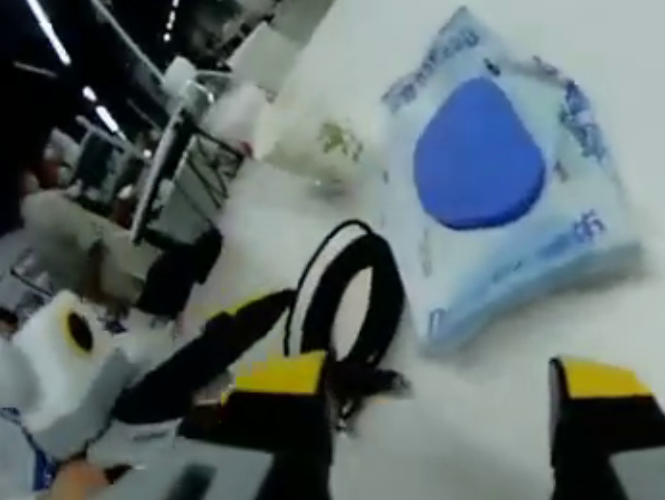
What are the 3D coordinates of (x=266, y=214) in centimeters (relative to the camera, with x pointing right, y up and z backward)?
(-8.2, 4.1, -49.1)

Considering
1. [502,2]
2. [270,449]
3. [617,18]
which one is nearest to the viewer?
[270,449]

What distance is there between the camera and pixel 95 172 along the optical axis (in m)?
4.352

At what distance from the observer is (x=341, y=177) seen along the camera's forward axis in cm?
31.2

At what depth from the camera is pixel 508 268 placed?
0.508ft

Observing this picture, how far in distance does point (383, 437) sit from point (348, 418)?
0.112 feet

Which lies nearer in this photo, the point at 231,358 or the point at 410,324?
the point at 410,324

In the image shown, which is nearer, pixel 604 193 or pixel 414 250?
pixel 604 193

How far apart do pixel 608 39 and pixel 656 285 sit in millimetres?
141

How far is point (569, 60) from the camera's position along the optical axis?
6.99 inches

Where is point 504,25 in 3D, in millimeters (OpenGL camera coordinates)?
(118, 161, -237)

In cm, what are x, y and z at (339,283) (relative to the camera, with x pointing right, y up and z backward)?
(0.4, -2.4, -28.8)

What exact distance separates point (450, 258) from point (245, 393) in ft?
0.426

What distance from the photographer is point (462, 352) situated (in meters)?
0.183

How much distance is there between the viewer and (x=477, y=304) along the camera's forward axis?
15.7 centimetres

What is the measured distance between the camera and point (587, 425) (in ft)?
0.224

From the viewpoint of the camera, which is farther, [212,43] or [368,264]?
[212,43]

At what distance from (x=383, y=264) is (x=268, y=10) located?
574.8 cm

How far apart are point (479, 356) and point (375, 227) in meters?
0.131

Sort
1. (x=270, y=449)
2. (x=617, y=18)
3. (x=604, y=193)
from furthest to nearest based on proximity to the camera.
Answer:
(x=617, y=18) > (x=604, y=193) > (x=270, y=449)

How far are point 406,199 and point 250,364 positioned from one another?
238mm

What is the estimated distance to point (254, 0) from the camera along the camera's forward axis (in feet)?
15.626

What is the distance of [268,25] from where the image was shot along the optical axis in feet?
6.175
